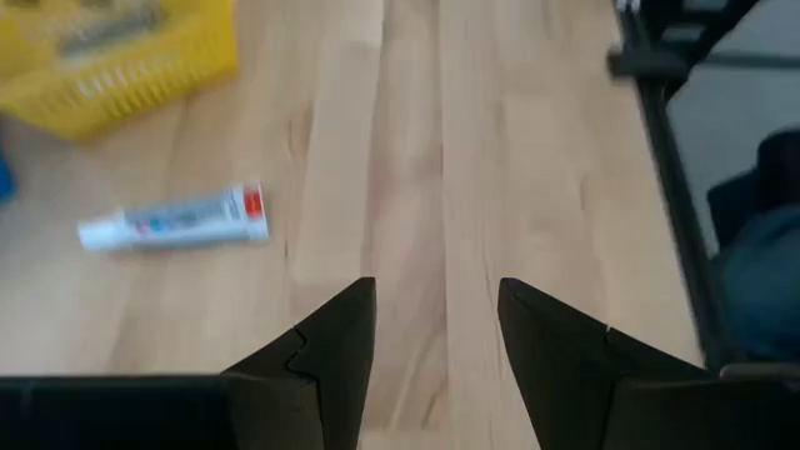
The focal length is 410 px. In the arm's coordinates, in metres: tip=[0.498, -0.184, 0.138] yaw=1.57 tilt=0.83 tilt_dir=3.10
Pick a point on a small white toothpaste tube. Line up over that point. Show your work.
Small white toothpaste tube: at (223, 218)
Going straight down, the gripper lands at: (413, 370)
Offset right in the image ≈ -0.114 m
Offset up in the image ≈ 0.083 m
Image right, in the arm's axes = (cos(yaw), sin(yaw)) = (cos(1.57), sin(1.57)) = (0.001, 1.000)
Image up, in the arm's axes = (-sin(yaw), cos(yaw)) = (-1.000, 0.001)
Move = offset right · image right + offset up · image up = -0.114 · (0.001, 1.000) + 0.083 · (-1.000, 0.001) = (-0.083, -0.114) m
Target = tip + move = (0.498, -0.184) + (-0.083, -0.114) = (0.415, -0.298) m
Distance to move = √((-0.083)² + (-0.114)²) = 0.141 m
Lined up before moving (within 0.02 m)? 0.141 ≥ 0.02, so no
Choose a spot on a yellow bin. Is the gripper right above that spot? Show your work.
Yellow bin: at (101, 56)
Going straight down, the gripper lands at: (413, 370)
Offset right in the image ≈ -0.183 m
Offset up in the image ≈ 0.162 m
Image right, in the arm's axes = (cos(yaw), sin(yaw)) = (cos(1.57), sin(1.57)) = (0.001, 1.000)
Image up, in the arm's axes = (-sin(yaw), cos(yaw)) = (-1.000, 0.001)
Move = offset right · image right + offset up · image up = -0.183 · (0.001, 1.000) + 0.162 · (-1.000, 0.001) = (-0.162, -0.183) m
Target = tip + move = (0.498, -0.184) + (-0.162, -0.183) = (0.336, -0.367) m
Distance to move = √((-0.162)² + (-0.183)²) = 0.244 m
Lined up (within 0.02 m)? 0.244 ≥ 0.02, so no
